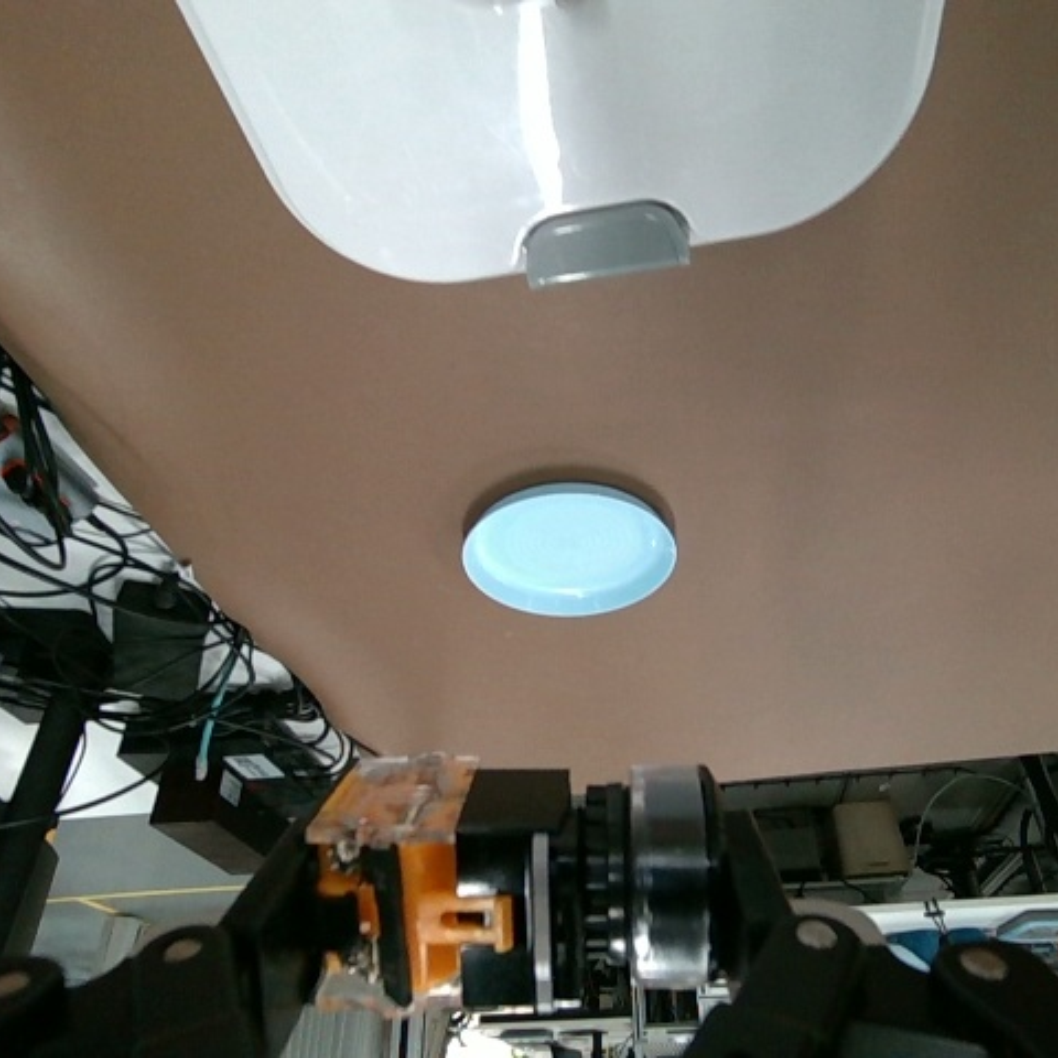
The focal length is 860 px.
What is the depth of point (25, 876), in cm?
78.9
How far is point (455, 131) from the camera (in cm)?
29.7
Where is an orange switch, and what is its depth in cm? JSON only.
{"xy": [419, 887], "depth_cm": 12.6}
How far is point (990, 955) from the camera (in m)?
0.10
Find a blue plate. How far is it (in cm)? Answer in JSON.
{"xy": [569, 552], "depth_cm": 76.5}
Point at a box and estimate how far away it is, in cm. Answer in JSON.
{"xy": [530, 131], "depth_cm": 29.8}
